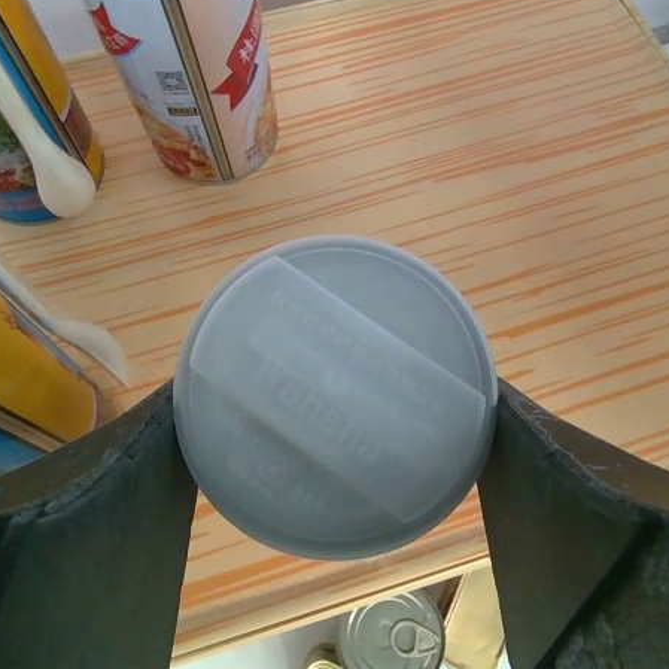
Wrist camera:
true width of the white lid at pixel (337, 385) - 0.06 metres.
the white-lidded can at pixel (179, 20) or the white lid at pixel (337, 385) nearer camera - The white lid.
